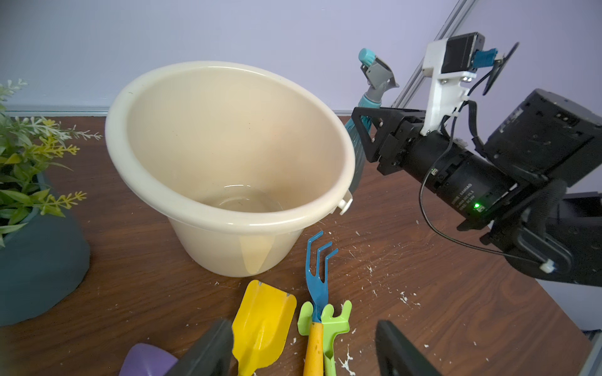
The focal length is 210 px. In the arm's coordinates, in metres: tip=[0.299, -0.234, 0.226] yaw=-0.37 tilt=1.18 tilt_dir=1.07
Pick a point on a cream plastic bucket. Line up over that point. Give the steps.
Cream plastic bucket: pixel (224, 143)
Going straight down, the gripper lands at: (249, 362)
Error right in the picture ≈ -0.081 m
Error up in the picture ≈ 0.230 m
Picture right, in the arm's axes = (cos(yaw), sin(yaw)) = (cos(-0.37), sin(-0.37)) = (0.932, -0.362)
Picture up, in the arm's axes = (-sin(yaw), cos(yaw)) = (0.362, 0.932)
Move = error right × picture right + error up × picture up = -0.081 × (0.932, -0.362) + 0.230 × (0.362, 0.932) = (0.008, 0.244) m
New position = tip + move = (0.299, -0.234) + (0.008, 0.244) = (0.307, 0.010) m
Distance to move = √(0.008² + 0.244²) = 0.244 m
Lined up already (within 0.02 m)? 0.244 ≥ 0.02, so no
